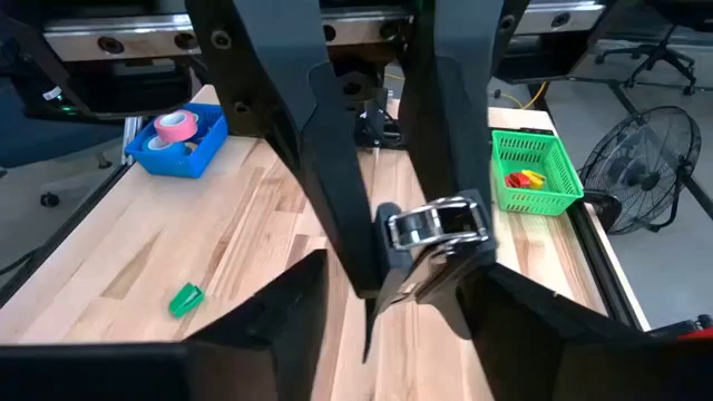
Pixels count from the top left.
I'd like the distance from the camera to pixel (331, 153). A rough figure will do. Depth: 81 millimetres.
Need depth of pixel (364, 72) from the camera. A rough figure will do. About 133 millimetres.
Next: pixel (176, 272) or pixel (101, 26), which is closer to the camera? I'd say pixel (101, 26).
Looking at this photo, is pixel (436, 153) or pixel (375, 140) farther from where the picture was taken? Pixel (375, 140) is farther.
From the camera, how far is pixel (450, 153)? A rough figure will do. Depth: 84 millimetres.
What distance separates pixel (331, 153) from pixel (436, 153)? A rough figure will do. 28 millimetres or so.
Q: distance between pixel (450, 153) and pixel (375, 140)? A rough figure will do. approx 588 millimetres
